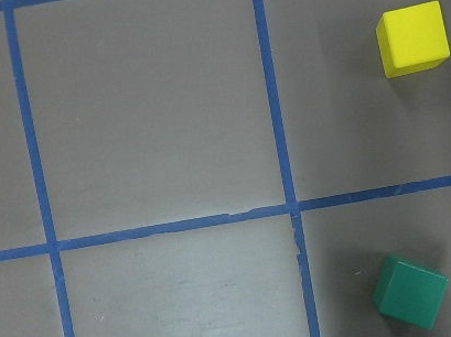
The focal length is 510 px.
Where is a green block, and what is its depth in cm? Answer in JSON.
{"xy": [410, 292], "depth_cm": 44.7}
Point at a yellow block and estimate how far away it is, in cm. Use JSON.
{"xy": [412, 39], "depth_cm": 43.9}
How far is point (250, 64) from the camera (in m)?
0.490
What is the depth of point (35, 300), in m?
0.504
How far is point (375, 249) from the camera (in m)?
0.498
